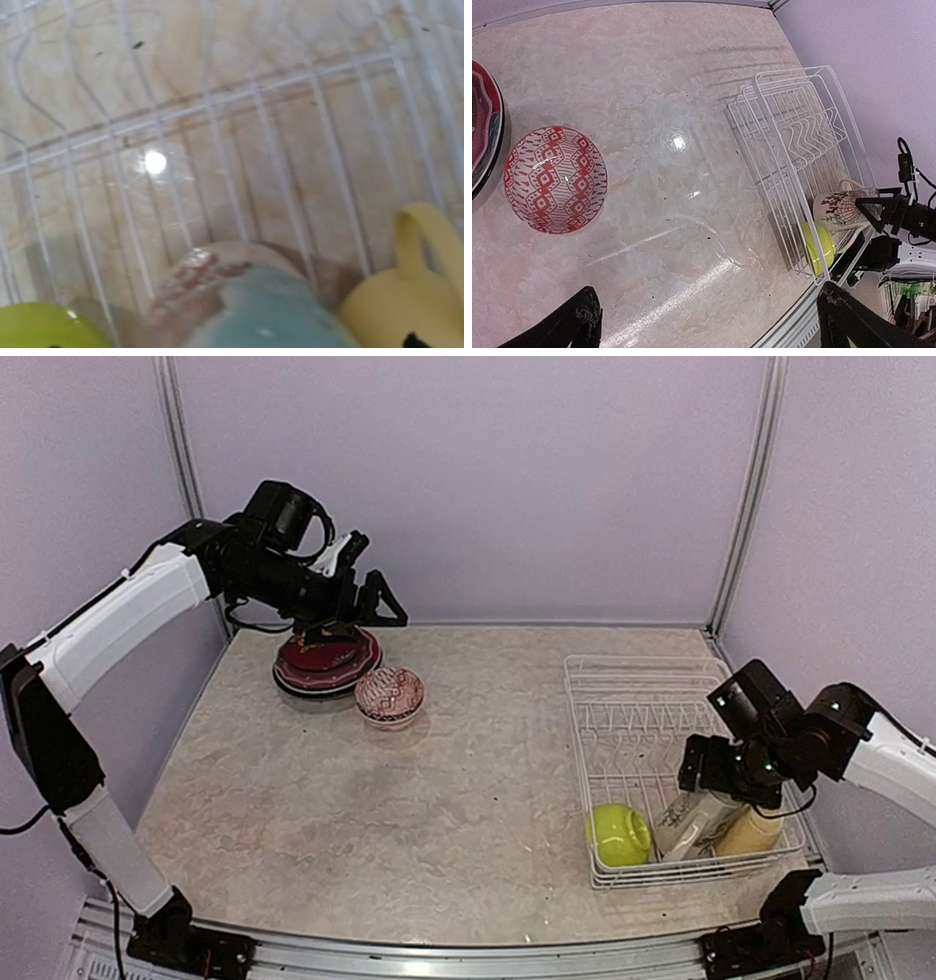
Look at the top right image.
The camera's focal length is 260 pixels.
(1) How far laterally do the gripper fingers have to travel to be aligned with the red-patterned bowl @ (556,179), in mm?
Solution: Left: 183 mm.
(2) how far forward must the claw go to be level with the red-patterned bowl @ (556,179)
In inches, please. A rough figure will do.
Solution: 7 in.
